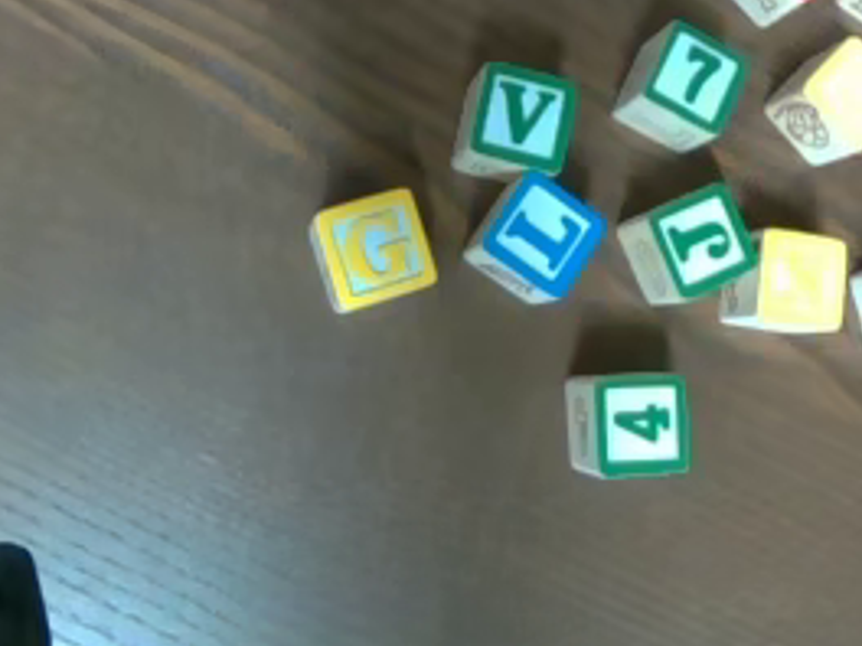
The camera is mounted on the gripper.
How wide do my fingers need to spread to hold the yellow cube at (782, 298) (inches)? Around 1.4 inches, I'd say.
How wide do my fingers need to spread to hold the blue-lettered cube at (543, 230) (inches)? Around 1.3 inches, I'd say.
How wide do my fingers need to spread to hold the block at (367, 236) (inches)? Around 1.3 inches, I'd say.
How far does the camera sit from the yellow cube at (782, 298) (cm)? It's 34.3 centimeters away.
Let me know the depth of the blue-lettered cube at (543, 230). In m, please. It's about 0.326 meters away.
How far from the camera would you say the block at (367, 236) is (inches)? Its depth is about 12.3 inches.
